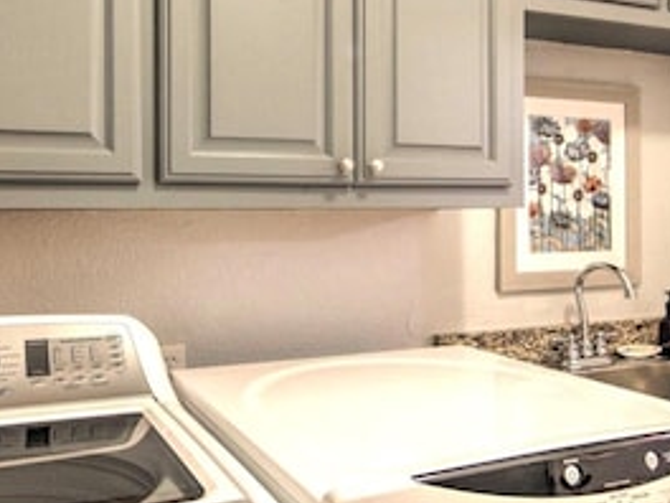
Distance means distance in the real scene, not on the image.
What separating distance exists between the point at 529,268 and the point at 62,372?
1448mm

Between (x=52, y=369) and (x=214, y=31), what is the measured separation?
2.29ft

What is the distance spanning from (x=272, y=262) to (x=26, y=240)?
0.60 meters

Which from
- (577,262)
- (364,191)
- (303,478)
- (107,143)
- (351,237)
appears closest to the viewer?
(303,478)

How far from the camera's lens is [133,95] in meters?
1.20

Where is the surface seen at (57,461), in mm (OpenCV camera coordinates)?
(-424, 316, 986)

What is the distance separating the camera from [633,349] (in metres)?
2.24

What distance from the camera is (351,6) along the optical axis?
140 cm

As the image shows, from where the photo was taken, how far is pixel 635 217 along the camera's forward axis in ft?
7.71

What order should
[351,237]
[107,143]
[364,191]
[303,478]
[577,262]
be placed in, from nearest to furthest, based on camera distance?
1. [303,478]
2. [107,143]
3. [364,191]
4. [351,237]
5. [577,262]

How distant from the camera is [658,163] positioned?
7.93 feet

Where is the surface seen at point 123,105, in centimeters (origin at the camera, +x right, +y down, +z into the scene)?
(-39, -27, 119)

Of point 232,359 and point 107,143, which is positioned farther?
point 232,359

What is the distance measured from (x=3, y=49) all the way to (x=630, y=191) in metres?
1.96

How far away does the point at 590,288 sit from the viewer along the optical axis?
2.29 m

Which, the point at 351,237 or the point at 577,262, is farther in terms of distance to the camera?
the point at 577,262

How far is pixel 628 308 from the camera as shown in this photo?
2361 mm

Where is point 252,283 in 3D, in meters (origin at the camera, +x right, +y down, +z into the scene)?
(-0.22, 0.08, 1.71)

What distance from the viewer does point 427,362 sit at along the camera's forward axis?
1554 mm

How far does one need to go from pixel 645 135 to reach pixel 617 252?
40 centimetres

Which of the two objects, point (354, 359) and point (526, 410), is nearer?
point (526, 410)

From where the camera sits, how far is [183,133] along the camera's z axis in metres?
1.25

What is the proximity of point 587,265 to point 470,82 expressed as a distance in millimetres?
941
